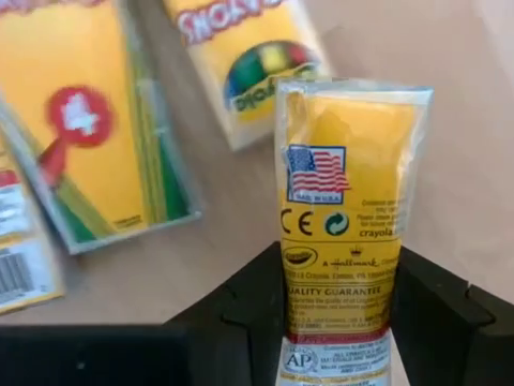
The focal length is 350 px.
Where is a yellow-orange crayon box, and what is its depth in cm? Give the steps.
Position in the image: (54, 52)
Edges: (8, 135), (153, 78)
Span in pixels = √((153 − 8)² + (135 − 78)²) = 156 px
Physical span ≈ 3.8 cm
Distance from the camera = focal length × physical span / span in pixels = 350 × 3.8 / 156 = 8.5 cm
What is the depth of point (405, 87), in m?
0.075
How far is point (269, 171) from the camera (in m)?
0.112
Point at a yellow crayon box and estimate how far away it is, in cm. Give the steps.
Position in the image: (253, 46)
Edges: (199, 75), (311, 25)
Span in pixels = √((311 − 199)² + (75 − 25)²) = 123 px
Physical span ≈ 3.3 cm
Distance from the camera = focal length × physical span / span in pixels = 350 × 3.3 / 123 = 9.4 cm
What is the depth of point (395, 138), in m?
0.074
